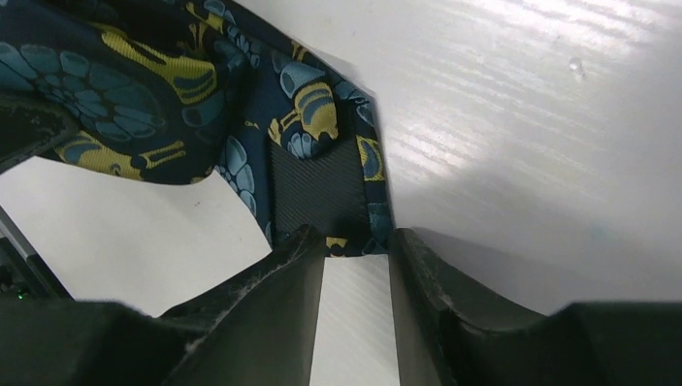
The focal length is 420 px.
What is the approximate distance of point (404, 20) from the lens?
0.14 meters

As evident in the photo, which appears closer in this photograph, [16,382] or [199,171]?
[16,382]

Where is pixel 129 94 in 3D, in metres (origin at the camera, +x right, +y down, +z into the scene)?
(-0.075, -0.035, 0.152)

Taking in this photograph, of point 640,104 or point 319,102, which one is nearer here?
point 640,104

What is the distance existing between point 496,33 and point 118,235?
0.29m

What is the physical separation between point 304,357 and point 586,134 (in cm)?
9.5

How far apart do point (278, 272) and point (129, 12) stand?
0.426 feet

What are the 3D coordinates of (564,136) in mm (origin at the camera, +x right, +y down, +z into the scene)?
(62, -16, 113)

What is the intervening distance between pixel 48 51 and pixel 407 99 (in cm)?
11.8

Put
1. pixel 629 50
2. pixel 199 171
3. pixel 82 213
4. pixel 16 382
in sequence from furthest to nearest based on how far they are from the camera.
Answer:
1. pixel 82 213
2. pixel 199 171
3. pixel 629 50
4. pixel 16 382

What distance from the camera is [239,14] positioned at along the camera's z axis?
0.17m

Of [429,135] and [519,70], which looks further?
[429,135]

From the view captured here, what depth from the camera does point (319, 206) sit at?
0.556ft

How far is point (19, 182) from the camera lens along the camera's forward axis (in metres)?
0.42

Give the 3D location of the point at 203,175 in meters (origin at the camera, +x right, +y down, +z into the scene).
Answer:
(-0.062, -0.008, 0.193)

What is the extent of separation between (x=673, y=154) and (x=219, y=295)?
11.2cm

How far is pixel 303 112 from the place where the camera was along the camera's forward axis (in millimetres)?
151

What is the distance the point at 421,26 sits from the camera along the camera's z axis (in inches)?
5.20

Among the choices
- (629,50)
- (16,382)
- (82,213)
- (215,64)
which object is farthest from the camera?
(82,213)

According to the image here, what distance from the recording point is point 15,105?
0.15 metres

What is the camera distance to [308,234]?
0.432 ft

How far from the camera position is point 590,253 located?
115 mm

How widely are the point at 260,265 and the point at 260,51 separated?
0.10 metres
